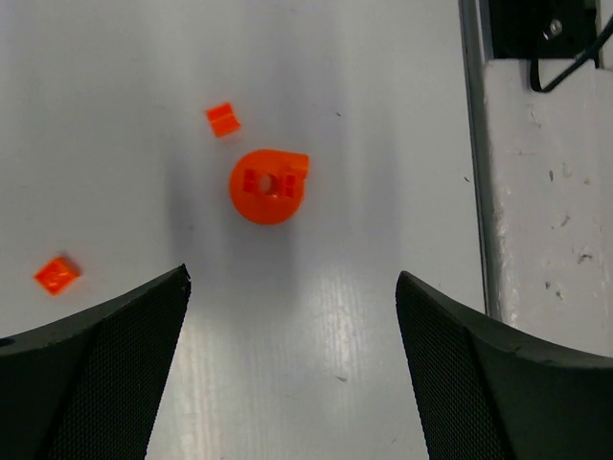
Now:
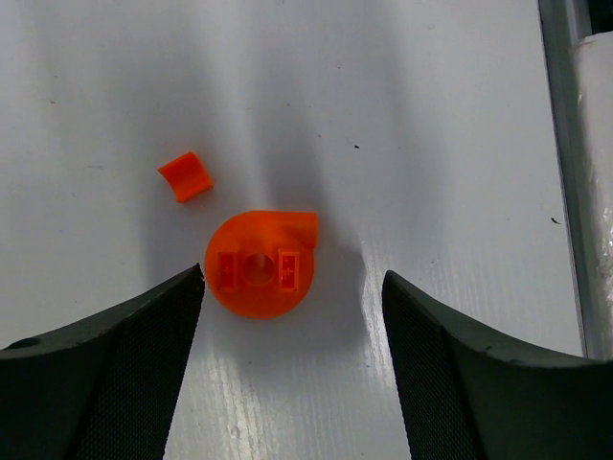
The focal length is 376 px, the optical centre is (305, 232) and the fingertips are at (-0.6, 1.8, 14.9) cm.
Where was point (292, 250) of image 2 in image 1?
[292, 174]
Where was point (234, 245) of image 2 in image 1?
[254, 167]
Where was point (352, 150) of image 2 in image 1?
[335, 117]
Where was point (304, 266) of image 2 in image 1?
[298, 188]
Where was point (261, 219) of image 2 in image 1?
[272, 154]
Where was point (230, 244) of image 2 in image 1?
[251, 166]
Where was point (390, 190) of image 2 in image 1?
[358, 145]
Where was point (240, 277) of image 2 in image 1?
[257, 187]
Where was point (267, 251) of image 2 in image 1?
[275, 173]
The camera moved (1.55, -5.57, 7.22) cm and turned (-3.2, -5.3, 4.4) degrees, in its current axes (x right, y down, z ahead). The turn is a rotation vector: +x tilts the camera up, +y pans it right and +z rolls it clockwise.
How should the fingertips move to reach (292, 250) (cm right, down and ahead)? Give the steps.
In image 1: (292, 174)
Lens distortion: small
With the camera's turn undone = (292, 174) rotated by (3.2, 5.3, -4.4) degrees = (322, 152)
Disparity in y = 152 − 250 = -98 px
Pixels from centre = 152 − 232 = -80 px
Depth = (focal length × move down − pixels from centre × move ahead) / disparity = (376 × (-5.57) − (-80) × 7.22) / (-98) = (-2094.32 − (-577.6)) / (-98) = -1516.72 / (-98) = 15.5 cm
Right of the camera = (x − centre x) × depth / focal length = (292 − 305) × 15.5 / 376 = -0.5 cm
Down from the camera = (y − centre y) × depth / focal length = (250 − 232) × 15.5 / 376 = 0.7 cm
Offset = (right, down, depth) − fingertips = (-0.5, 0.7, 15.5) − (-0.6, 1.8, 14.9) = (0.1, -1.1, 0.6) cm
Between the fingers? maybe
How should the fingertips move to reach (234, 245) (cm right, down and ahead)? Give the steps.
In image 1: (254, 167)
Lens distortion: small
With the camera's turn undone = (254, 167) rotated by (3.2, 5.3, -4.4) degrees = (283, 149)
Disparity in y = 149 − 245 = -96 px
Pixels from centre = 149 − 232 = -83 px
Depth = (focal length × move down − pixels from centre × move ahead) / disparity = (376 × (-5.57) − (-83) × 7.22) / (-96) = (-2094.32 − (-599.26)) / (-96) = -1495.06 / (-96) = 15.6 cm
Right of the camera = (x − centre x) × depth / focal length = (234 − 305) × 15.6 / 376 = -2.9 cm
Down from the camera = (y − centre y) × depth / focal length = (245 − 232) × 15.6 / 376 = 0.5 cm
Offset = (right, down, depth) − fingertips = (-2.9, 0.5, 15.6) − (-0.6, 1.8, 14.9) = (-2.3, -1.3, 0.7) cm
Between the fingers? maybe
